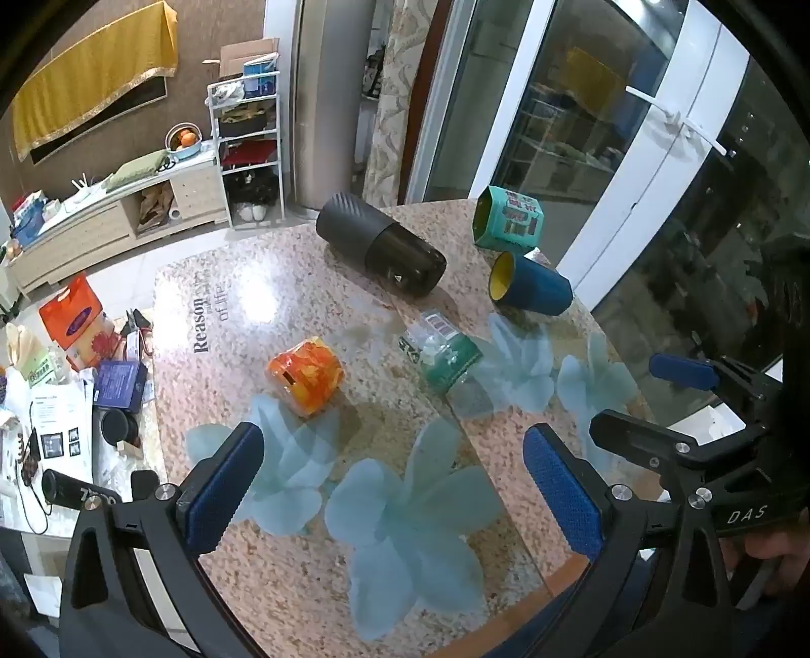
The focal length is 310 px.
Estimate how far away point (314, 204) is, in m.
1.619
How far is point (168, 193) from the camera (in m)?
1.314
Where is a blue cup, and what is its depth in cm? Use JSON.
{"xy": [524, 284], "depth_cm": 39.3}
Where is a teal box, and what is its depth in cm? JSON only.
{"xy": [507, 220], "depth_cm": 44.1}
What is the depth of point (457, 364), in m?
0.307
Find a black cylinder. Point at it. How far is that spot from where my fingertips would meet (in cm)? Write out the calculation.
Where the fingertips would meet: at (397, 417), depth: about 13.1 cm
Black cylinder: at (361, 232), depth: about 38.5 cm
Ahead = object depth - fingertip depth = 38.5 - 13.1 = 25.4 cm
Right of the fingertips: about -4.8 cm
Down from the fingertips: about -16.9 cm
Distance = sqrt(ahead^2 + right^2 + down^2) = sqrt(25.4^2 + (-4.8)^2 + (-16.9)^2) = 30.9 cm
